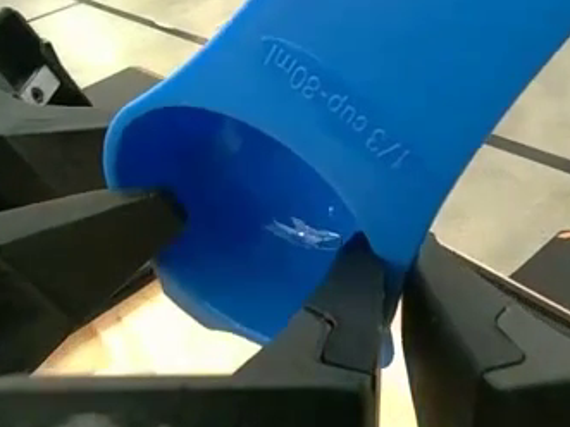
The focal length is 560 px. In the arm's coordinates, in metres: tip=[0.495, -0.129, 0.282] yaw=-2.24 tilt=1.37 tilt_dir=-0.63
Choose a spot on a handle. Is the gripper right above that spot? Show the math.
Handle: pixel (481, 50)
Going straight down, the gripper lands at: (392, 262)
Gap right in the picture ≈ 0.020 m
Gap up in the picture ≈ 0.005 m
Picture right, in the arm's axes = (cos(yaw), sin(yaw)) = (cos(-2.24), sin(-2.24)) = (-0.620, -0.784)
Picture up, in the arm's axes = (-sin(yaw), cos(yaw)) = (0.784, -0.620)
Move = gap right × picture right + gap up × picture up = 0.020 × (-0.620, -0.784) + 0.005 × (0.784, -0.620) = (-0.008, -0.019) m
Goal = tip + move = (0.495, -0.129) + (-0.008, -0.019) = (0.487, -0.148) m
Distance to move = √((-0.008)² + (-0.019)²) = 0.021 m
Lined up (within 0.02 m)? 0.021 ≥ 0.02, so no
